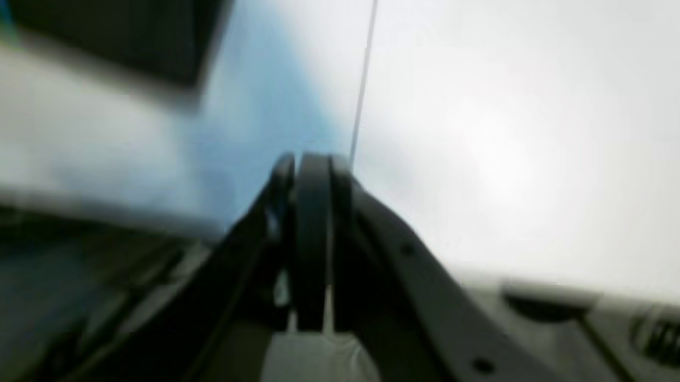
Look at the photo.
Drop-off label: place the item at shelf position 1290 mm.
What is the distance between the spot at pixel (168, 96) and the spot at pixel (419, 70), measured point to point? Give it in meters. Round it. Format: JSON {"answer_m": 0.12}
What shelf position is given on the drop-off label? The label gives a shelf position of 1290 mm.
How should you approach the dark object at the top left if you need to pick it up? Move in slowly and get a clearer view first, since it is blurry and partly cut off.
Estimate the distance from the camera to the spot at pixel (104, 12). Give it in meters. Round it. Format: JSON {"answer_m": 0.19}
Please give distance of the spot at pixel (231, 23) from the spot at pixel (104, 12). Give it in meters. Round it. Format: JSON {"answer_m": 0.06}
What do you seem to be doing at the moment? My gripper is over the white surface with nothing clearly held, so the exact task isn't clear.
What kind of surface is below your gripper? A smooth white surface with a thin dark seam
